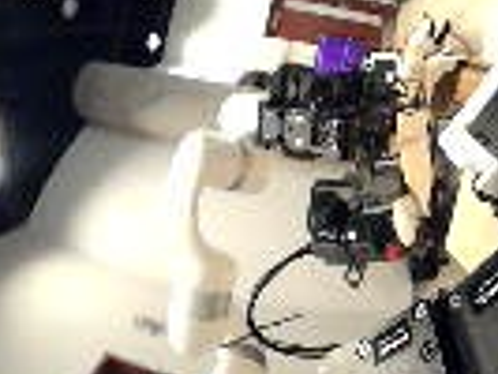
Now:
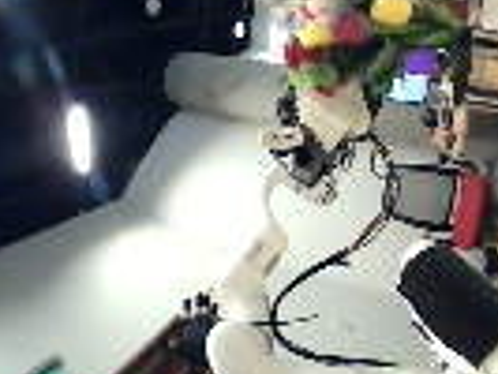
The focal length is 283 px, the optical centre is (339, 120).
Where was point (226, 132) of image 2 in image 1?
[137, 151]
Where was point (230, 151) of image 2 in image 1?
[141, 172]
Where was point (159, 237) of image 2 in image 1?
[73, 268]
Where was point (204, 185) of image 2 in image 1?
[116, 209]
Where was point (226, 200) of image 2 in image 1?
[142, 225]
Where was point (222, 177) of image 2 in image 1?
[136, 200]
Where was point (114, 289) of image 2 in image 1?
[36, 328]
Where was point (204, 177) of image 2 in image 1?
[115, 200]
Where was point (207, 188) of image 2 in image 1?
[120, 213]
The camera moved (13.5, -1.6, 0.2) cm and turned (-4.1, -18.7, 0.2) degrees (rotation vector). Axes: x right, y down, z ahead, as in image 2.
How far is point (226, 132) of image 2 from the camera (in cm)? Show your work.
In image 1: (137, 151)
Lens distortion: too large to triangulate
Depth ≈ 326.5 cm
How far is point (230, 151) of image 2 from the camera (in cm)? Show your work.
In image 1: (141, 172)
Lens distortion: too large to triangulate
Depth ≈ 303.4 cm
